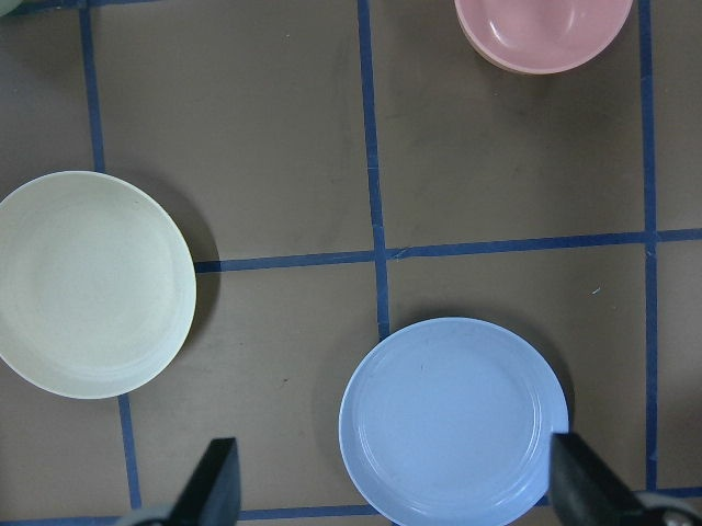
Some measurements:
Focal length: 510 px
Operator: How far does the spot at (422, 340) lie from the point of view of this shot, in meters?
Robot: 0.452
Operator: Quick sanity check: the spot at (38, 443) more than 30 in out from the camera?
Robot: Nope
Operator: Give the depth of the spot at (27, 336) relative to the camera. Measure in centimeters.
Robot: 46.3
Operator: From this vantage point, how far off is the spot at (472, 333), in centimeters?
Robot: 44.8
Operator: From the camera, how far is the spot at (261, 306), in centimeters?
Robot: 46.5
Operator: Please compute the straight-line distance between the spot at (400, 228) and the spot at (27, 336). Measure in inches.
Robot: 13.9
